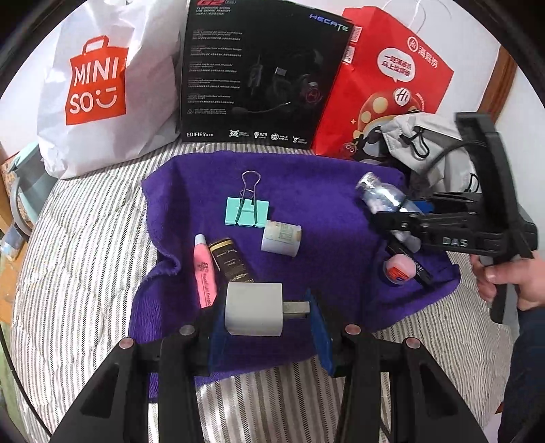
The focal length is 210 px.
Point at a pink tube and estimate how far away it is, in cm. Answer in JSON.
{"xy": [203, 273], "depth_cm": 16.2}
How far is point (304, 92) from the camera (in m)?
0.24
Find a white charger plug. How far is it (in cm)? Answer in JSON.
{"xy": [254, 308], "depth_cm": 9.6}
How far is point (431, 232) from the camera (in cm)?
12.9
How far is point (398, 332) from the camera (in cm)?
17.5
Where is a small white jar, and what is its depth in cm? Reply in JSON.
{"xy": [281, 237], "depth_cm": 17.9}
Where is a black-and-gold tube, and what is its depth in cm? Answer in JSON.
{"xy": [230, 261], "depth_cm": 17.5}
